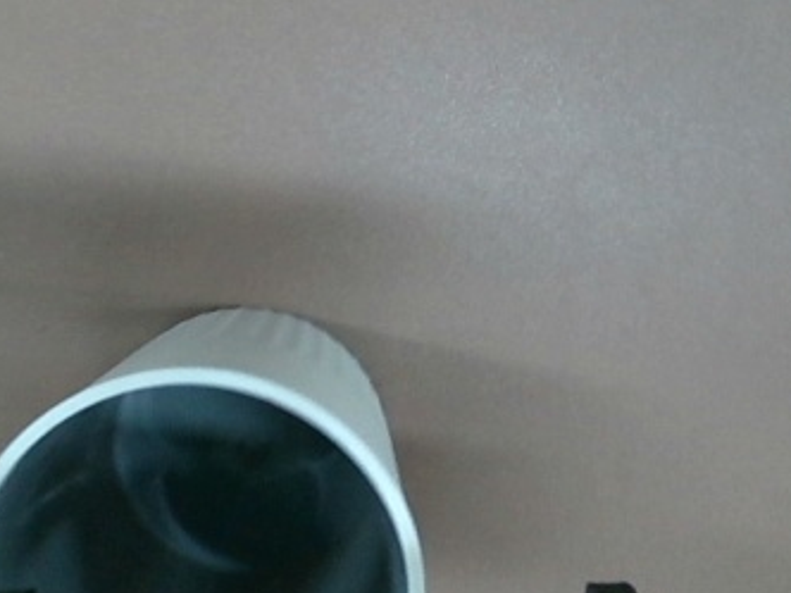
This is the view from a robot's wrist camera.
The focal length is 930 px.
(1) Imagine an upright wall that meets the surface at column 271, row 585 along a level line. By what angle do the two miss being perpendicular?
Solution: 86 deg
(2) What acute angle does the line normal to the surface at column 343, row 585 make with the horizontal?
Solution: 0 deg
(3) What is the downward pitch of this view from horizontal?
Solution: 82 deg
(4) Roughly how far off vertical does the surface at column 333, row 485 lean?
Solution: 75 deg
